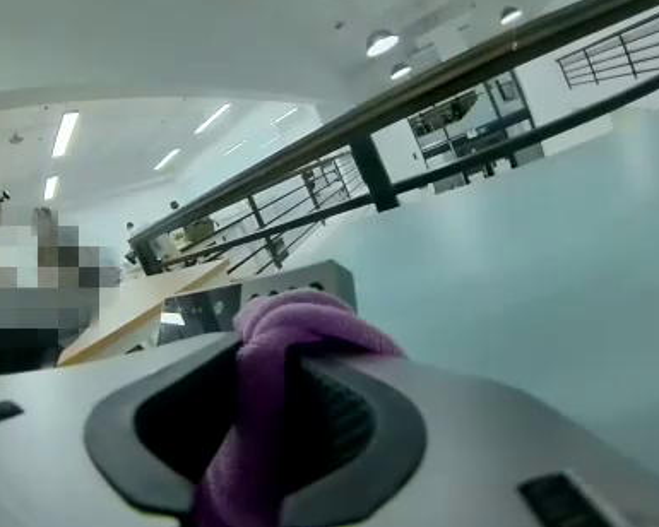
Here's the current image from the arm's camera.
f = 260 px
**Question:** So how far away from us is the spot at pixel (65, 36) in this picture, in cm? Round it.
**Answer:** 73 cm

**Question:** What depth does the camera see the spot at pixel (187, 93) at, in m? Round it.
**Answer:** 1.85 m

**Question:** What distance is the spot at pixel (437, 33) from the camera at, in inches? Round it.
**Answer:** 159 in

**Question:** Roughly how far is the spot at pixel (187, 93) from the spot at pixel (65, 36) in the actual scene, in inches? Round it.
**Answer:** 48 in

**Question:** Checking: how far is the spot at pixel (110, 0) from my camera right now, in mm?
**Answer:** 905 mm

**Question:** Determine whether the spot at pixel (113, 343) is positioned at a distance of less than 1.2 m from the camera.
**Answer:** yes

